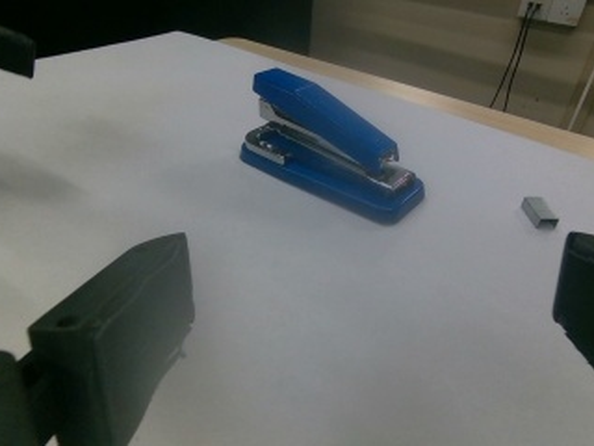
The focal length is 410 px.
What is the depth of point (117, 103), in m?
0.37
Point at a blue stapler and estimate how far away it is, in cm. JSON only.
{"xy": [316, 147], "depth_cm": 27.0}
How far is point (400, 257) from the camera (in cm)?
22.3
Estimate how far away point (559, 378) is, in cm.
16.8
